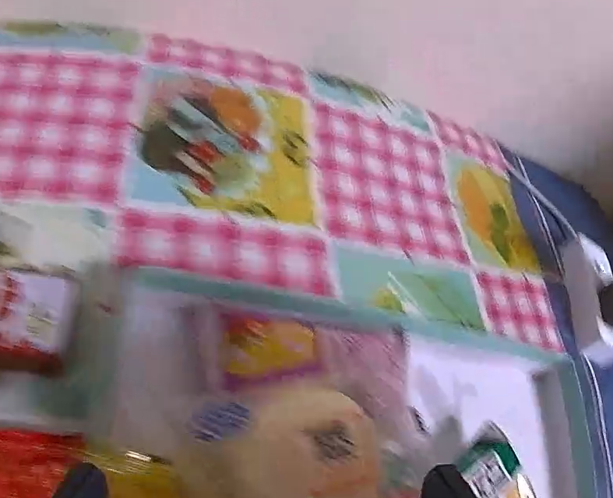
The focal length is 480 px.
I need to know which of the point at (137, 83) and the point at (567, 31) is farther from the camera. point at (567, 31)
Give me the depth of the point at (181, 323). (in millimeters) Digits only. 218
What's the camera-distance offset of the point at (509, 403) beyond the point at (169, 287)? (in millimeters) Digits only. 76
